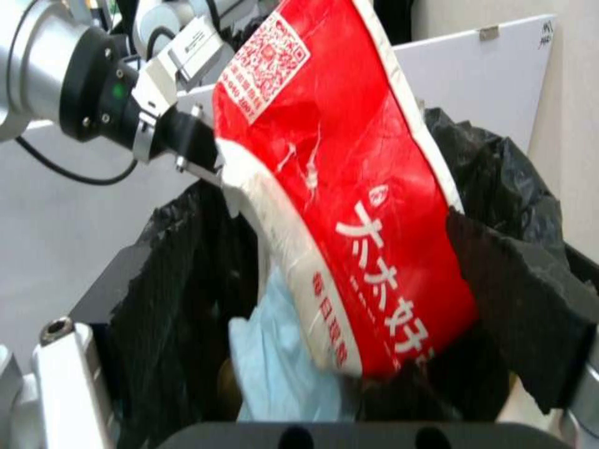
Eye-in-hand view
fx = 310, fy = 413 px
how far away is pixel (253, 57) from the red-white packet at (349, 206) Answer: roughly 3 inches
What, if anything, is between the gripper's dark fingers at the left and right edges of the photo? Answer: A red and white paper bag with Chinese writing is between the fingers.
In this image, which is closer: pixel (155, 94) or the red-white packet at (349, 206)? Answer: The red-white packet at (349, 206), by the look of it.
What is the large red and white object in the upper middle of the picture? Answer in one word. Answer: Bag
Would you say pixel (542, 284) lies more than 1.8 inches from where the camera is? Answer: yes
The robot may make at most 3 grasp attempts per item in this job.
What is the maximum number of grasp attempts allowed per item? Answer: 3 grasp attempts
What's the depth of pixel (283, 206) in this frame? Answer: 6 inches from the camera.
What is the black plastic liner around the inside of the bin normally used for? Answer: It is used to hold rubbish and keep the bin clean.
